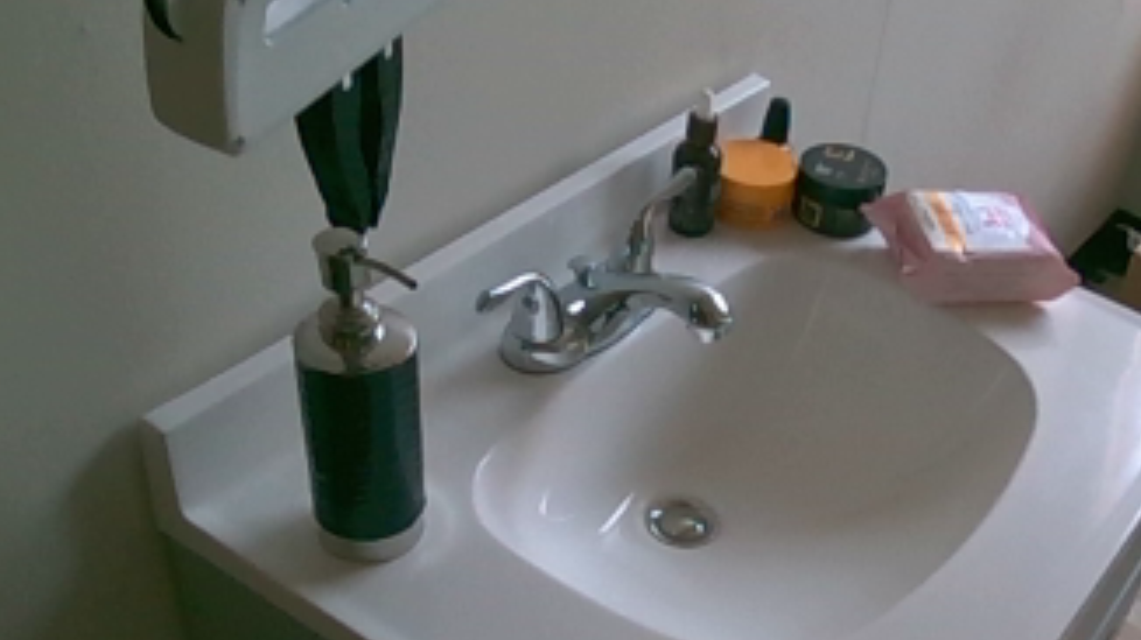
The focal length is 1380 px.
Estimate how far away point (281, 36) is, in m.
0.527
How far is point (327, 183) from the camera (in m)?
0.637
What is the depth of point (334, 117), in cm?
59.6
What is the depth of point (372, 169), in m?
0.656
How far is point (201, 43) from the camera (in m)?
0.498
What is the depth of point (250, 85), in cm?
52.2
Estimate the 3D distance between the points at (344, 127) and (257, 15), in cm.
10.0
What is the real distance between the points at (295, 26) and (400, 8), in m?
0.072
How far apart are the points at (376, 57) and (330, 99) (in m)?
0.035
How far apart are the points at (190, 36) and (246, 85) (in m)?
0.028
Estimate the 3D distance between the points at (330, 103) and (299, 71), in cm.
4.2
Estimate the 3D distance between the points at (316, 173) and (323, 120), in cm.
4.0
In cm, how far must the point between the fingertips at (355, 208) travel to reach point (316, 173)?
3.6
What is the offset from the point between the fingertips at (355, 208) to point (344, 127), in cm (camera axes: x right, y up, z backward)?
1.4, 2.3, 6.0
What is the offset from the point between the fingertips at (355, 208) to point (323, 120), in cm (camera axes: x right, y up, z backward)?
0.7, 2.4, 6.7
